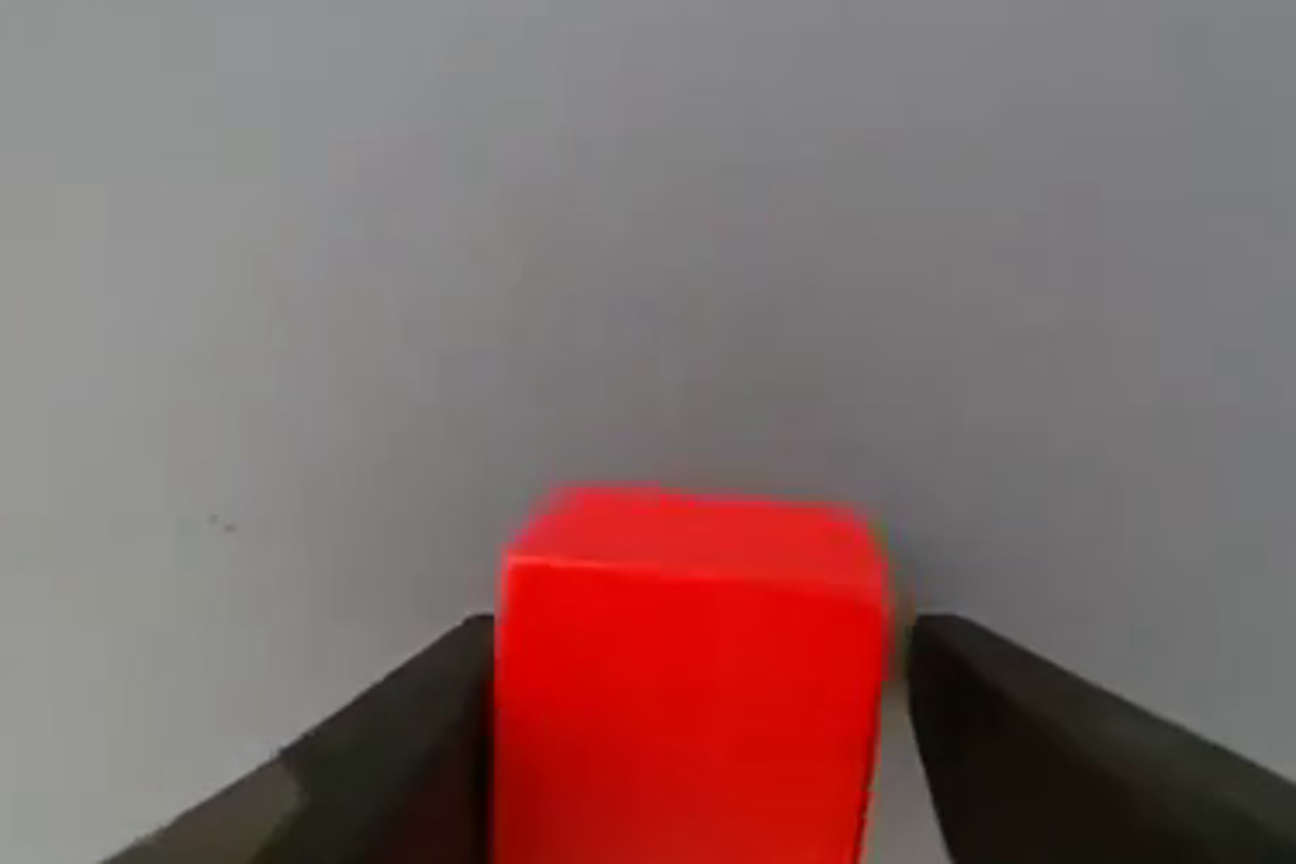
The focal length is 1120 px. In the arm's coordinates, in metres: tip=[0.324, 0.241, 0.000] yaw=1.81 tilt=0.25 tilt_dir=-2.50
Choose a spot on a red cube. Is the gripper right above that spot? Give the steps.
Red cube: pixel (692, 616)
Where the gripper would land: (718, 678)
Offset right in the image ≈ -0.001 m
Offset up in the image ≈ 0.013 m
Image right, in the arm's axes = (cos(yaw), sin(yaw)) = (cos(1.81), sin(1.81)) = (-0.237, 0.972)
Image up, in the arm's axes = (-sin(yaw), cos(yaw)) = (-0.972, -0.237)
Move = offset right × image right + offset up × image up = -0.001 × (-0.237, 0.972) + 0.013 × (-0.972, -0.237) = (-0.012, -0.004) m
Goal = tip + move = (0.324, 0.241) + (-0.012, -0.004) = (0.312, 0.237) m
Length of the move = √((-0.012)² + (-0.004)²) = 0.013 m
Lined up (within 0.02 m)? 0.013 < 0.02, so yes
